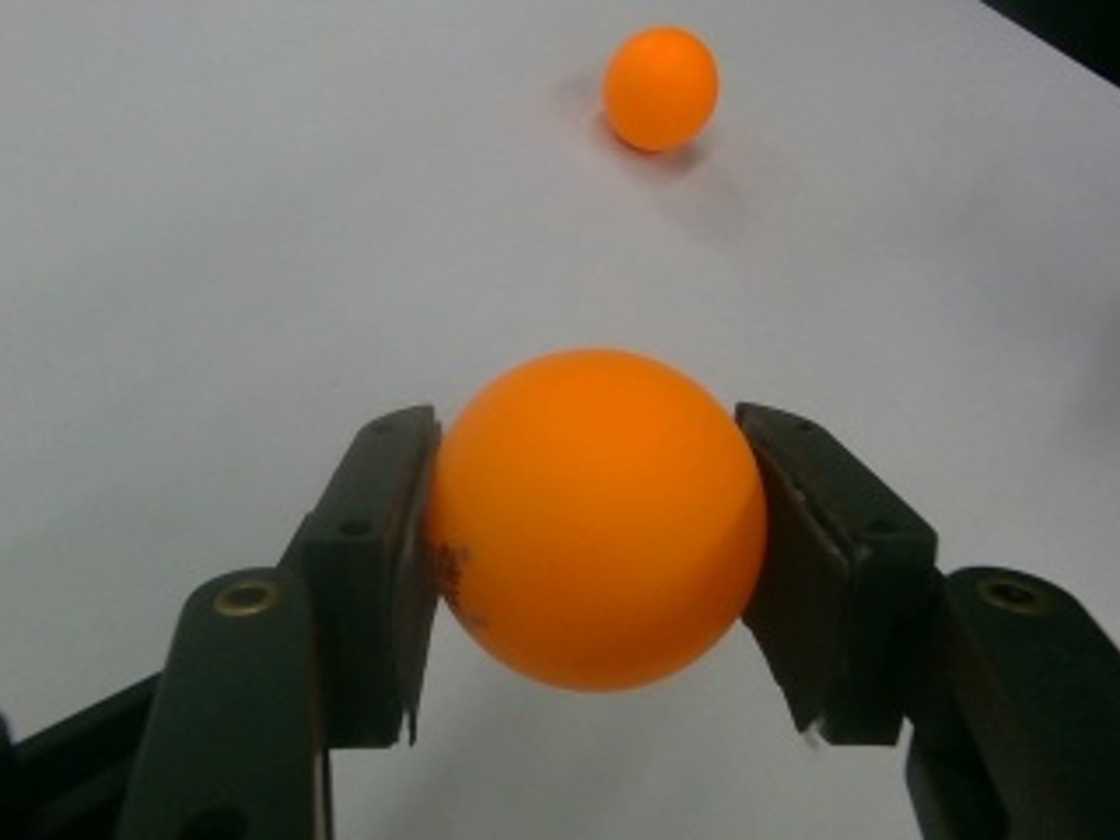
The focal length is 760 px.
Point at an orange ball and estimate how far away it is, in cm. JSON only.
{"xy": [663, 64], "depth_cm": 24.9}
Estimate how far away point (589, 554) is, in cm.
6.4
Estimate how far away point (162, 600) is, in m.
0.161
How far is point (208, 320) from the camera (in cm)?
19.8
